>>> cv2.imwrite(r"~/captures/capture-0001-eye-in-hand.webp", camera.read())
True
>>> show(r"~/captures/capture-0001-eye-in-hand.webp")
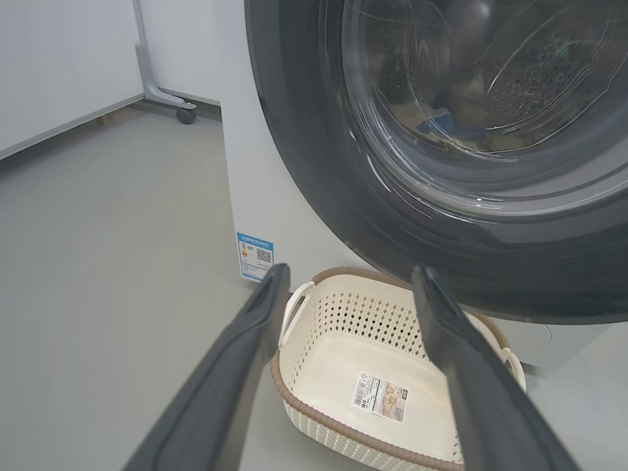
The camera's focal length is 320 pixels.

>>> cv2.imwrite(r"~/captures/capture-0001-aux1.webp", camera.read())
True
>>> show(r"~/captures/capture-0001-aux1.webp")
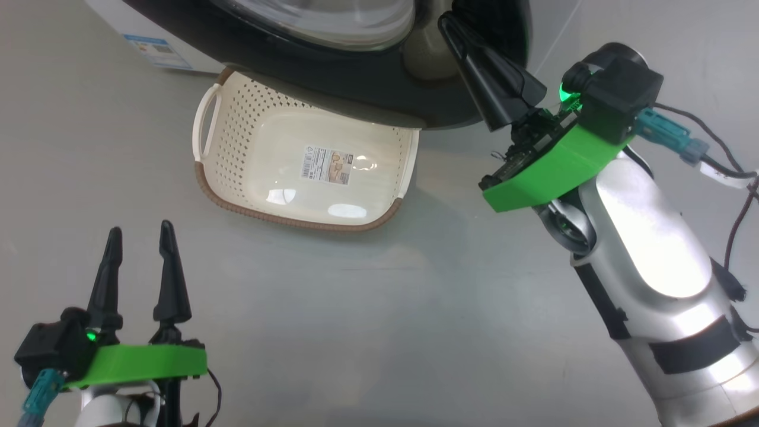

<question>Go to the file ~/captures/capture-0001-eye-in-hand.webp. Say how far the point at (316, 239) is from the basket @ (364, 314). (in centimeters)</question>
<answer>15.8</answer>
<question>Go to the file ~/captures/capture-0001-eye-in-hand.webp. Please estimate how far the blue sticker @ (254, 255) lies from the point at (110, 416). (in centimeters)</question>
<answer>29.9</answer>
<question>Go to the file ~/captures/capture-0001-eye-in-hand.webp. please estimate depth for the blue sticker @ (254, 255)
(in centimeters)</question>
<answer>57.0</answer>
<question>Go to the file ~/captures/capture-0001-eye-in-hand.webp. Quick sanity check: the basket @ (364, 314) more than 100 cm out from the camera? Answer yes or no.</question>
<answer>No.</answer>
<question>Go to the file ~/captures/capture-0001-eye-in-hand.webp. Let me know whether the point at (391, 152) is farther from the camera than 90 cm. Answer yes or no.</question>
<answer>No.</answer>
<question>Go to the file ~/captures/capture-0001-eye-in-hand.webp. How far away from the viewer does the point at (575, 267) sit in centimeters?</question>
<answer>30.5</answer>
